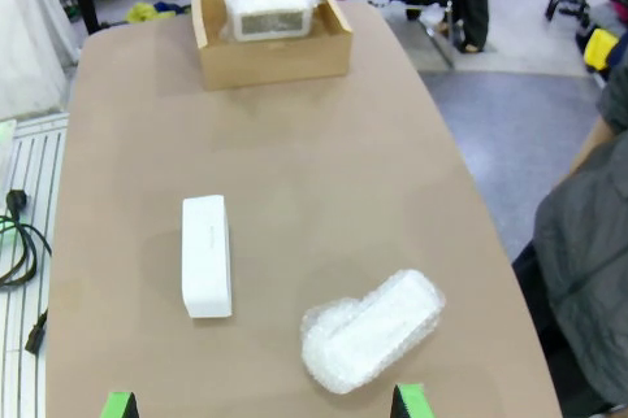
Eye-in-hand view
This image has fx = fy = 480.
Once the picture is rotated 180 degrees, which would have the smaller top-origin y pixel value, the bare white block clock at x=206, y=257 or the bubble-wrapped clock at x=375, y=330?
The bubble-wrapped clock
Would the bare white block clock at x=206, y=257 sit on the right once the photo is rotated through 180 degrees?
Yes
